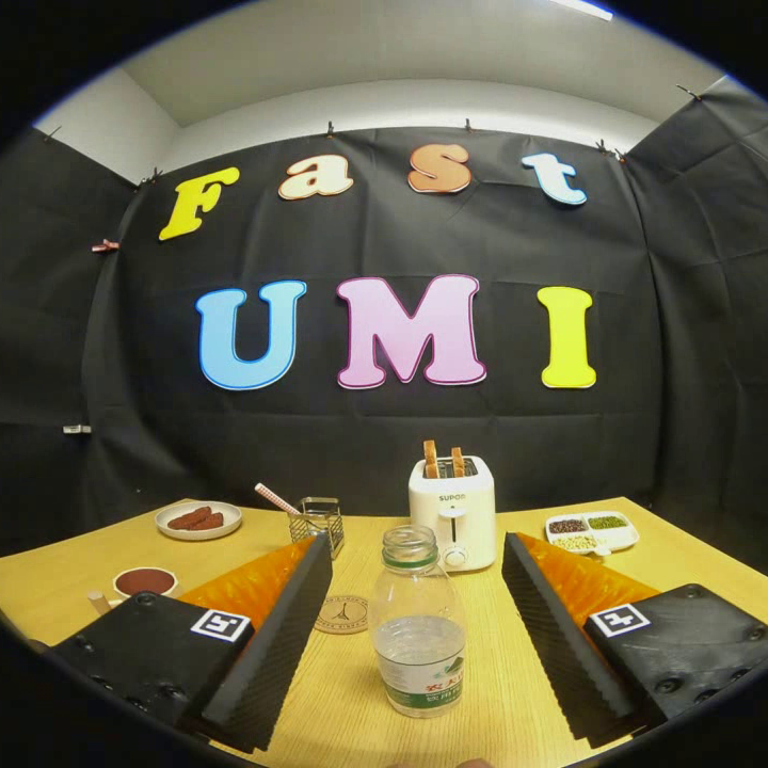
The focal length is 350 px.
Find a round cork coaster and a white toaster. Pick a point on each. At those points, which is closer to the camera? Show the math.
Round cork coaster: at (342, 617), depth ≈ 32.4 cm
White toaster: at (451, 502), depth ≈ 44.5 cm
Compare the depths: 32.4 < 44.5
Closer: round cork coaster
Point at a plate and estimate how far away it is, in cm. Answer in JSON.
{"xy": [181, 508], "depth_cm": 63.6}
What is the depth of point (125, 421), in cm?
79.5
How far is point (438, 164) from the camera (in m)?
0.838
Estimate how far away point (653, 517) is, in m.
0.552
